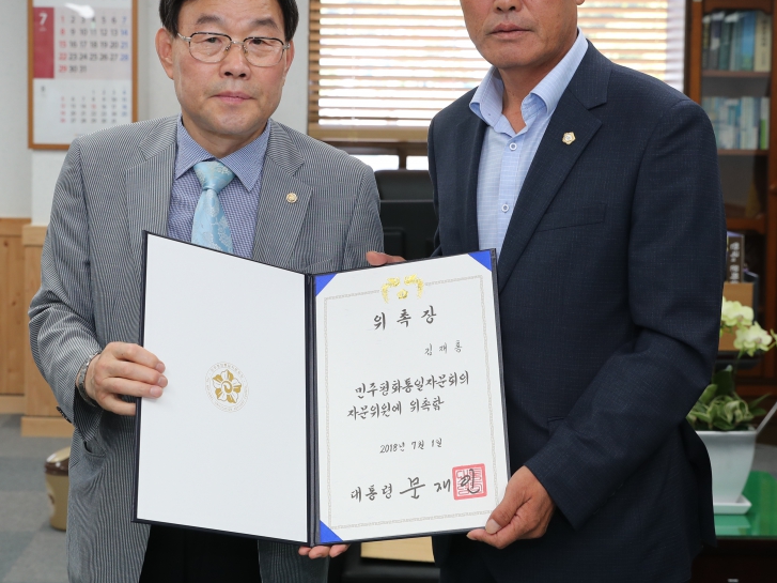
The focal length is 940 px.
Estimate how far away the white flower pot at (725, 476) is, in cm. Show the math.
Endpoints: (726, 431), (726, 513)
Physical span ≈ 19.8 cm
Span in pixels = 513 - 431 = 82 px
Depth = focal length × physical span / span in pixels = 940 × 19.8 / 82 = 227.0 cm
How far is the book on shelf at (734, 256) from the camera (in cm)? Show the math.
Endpoints: (735, 232), (734, 282)
Physical span ≈ 20.1 cm
Span in pixels = √((735 - 734)² + (282 - 232)²) = 50 px
Depth = focal length × physical span / span in pixels = 940 × 20.1 / 50 = 377.9 cm
